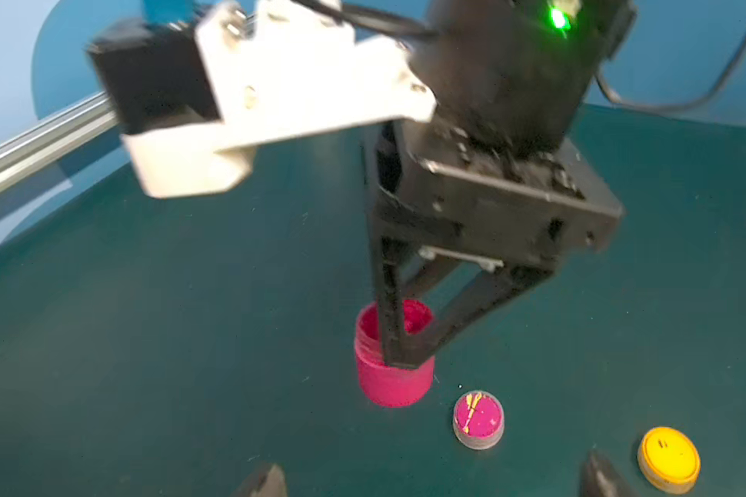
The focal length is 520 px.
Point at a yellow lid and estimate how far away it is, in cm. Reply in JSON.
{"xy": [665, 452], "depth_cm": 31.1}
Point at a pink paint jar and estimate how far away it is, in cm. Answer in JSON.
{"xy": [388, 385], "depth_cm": 19.5}
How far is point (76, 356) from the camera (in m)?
0.389
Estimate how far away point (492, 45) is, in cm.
13.3
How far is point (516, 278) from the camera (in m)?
0.150
